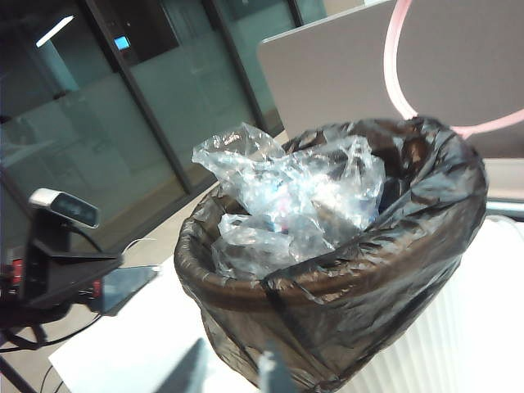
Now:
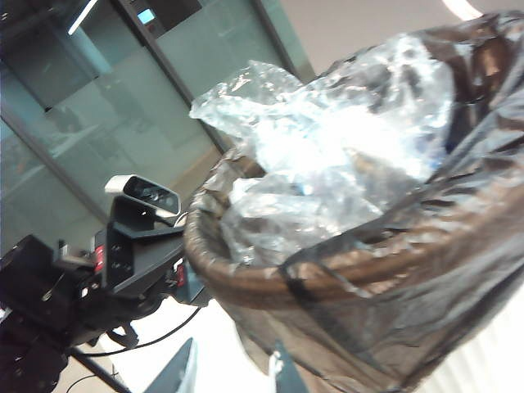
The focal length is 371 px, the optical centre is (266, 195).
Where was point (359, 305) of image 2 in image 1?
[315, 310]
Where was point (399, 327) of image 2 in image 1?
[340, 330]
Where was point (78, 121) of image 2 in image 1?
[32, 134]
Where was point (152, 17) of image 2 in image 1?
[127, 45]
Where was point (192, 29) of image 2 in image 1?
[166, 62]
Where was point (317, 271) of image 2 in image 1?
[289, 284]
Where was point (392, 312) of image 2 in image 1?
[336, 317]
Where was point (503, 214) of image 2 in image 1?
[408, 256]
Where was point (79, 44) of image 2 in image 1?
[47, 58]
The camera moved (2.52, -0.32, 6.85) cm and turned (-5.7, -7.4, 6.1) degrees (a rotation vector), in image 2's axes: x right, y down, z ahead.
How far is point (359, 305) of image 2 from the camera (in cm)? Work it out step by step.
In image 1: (315, 310)
Lens distortion: small
Corrected for the turn = (315, 310) rotated by (5.7, 7.4, -6.1) degrees = (373, 265)
Disparity in y = 265 − 305 = -40 px
Pixels from centre = 265 − 195 = 70 px
Depth = (focal length × move down − pixels from centre × move ahead) ÷ disparity = (371 × (-0.32) − 70 × 6.85) ÷ (-40) = (-118.72 − 479.5) ÷ (-40) = -598.22 ÷ (-40) = 15.0 cm
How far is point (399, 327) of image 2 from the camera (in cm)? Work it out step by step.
In image 1: (340, 330)
Lens distortion: small
Corrected for the turn = (340, 330) rotated by (5.7, 7.4, -6.1) degrees = (401, 283)
Disparity in y = 283 − 327 = -44 px
Pixels from centre = 283 − 195 = 88 px
Depth = (focal length × move down − pixels from centre × move ahead) ÷ disparity = (371 × (-0.32) − 88 × 6.85) ÷ (-44) = (-118.72 − 602.8) ÷ (-44) = -721.52 ÷ (-44) = 16.4 cm
